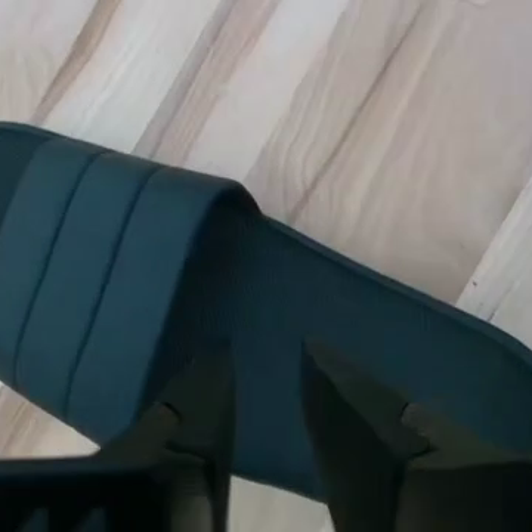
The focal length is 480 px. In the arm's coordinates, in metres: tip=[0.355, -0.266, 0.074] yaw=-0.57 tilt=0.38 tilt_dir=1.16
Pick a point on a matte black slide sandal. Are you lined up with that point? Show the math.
Matte black slide sandal: at (189, 340)
Going straight down, the gripper lands at: (263, 334)
Gap right in the image ≈ -0.022 m
Gap up in the image ≈ -0.001 m
Image right, in the arm's axes = (cos(yaw), sin(yaw)) = (cos(-0.57), sin(-0.57)) = (0.842, -0.540)
Image up, in the arm's axes = (-sin(yaw), cos(yaw)) = (0.540, 0.842)
Move = gap right · image right + gap up · image up = -0.022 · (0.842, -0.540) + (-0.001) · (0.540, 0.842) = (-0.019, 0.011) m
Goal = tip + move = (0.355, -0.266) + (-0.019, 0.011) = (0.336, -0.255) m
Length of the move = √((-0.019)² + 0.011²) = 0.022 m
Lined up (within 0.02 m)? 0.022 ≥ 0.02, so no
